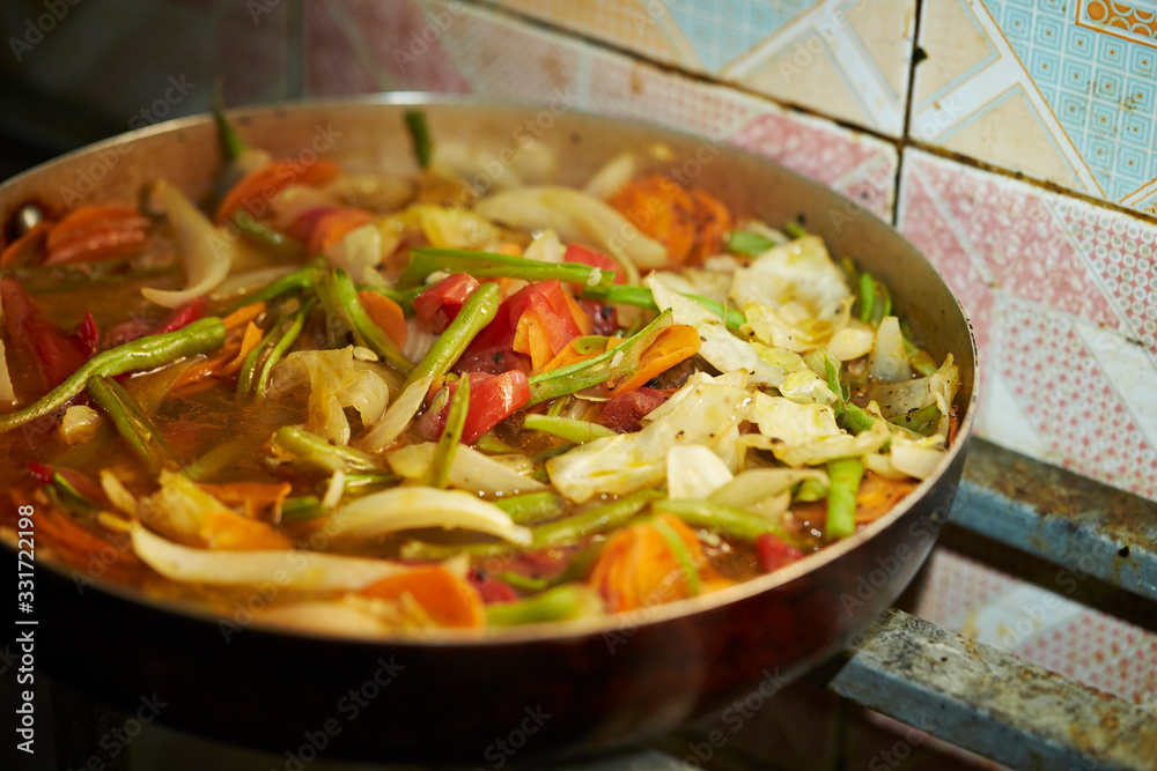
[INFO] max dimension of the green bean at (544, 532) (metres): 0.074
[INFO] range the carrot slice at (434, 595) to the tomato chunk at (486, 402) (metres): 0.087
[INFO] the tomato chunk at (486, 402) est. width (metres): 0.018
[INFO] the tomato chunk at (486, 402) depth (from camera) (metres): 0.459
